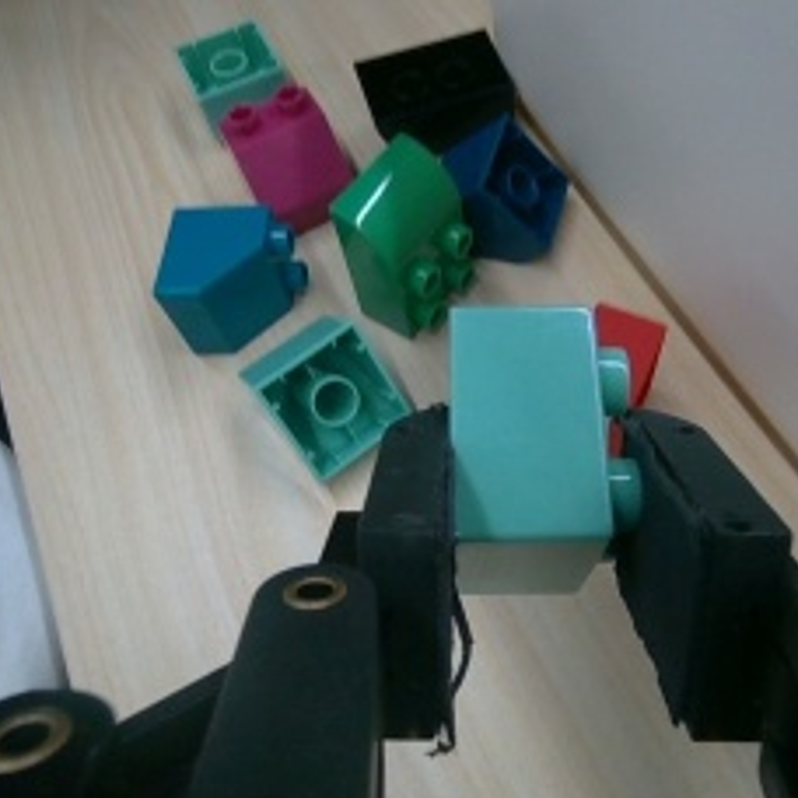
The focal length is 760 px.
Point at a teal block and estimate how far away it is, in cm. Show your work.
Position in the image: (232, 64)
Edge pixels: (193, 94), (274, 53)
Size in pixels = √((274 - 193)² + (94 - 53)²) = 91 px
Actual size ≈ 3.3 cm
Distance from the camera = focal length · actual size / size in pixels = 760 · 3.3 / 91 = 27.6 cm
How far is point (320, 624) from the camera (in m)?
0.065
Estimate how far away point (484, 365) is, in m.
0.102
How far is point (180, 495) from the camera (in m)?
0.213
